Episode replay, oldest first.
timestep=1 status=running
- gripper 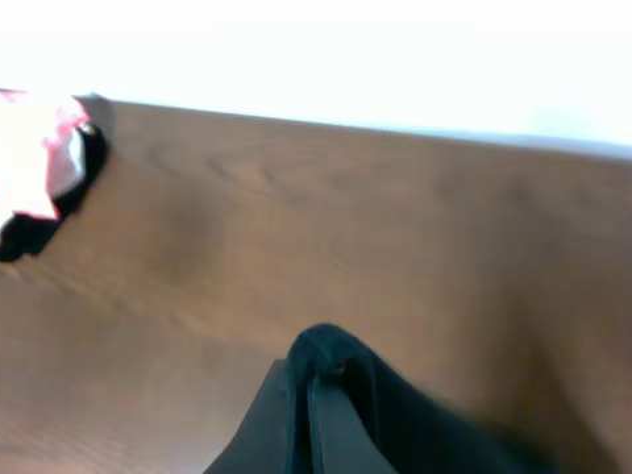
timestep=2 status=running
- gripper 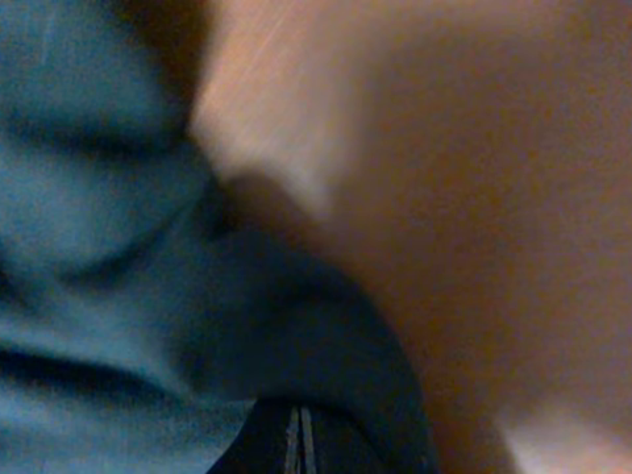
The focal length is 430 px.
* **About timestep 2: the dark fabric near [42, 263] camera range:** 113 millimeters
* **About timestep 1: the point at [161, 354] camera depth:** 517 millimeters
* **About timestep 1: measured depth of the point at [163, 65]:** 645 millimeters
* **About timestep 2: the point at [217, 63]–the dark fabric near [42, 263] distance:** 73 millimeters
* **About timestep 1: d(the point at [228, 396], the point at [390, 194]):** 324 millimeters
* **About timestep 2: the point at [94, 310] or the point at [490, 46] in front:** the point at [490, 46]
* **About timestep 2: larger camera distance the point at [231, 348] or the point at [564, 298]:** the point at [231, 348]
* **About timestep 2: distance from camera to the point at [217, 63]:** 89 millimeters
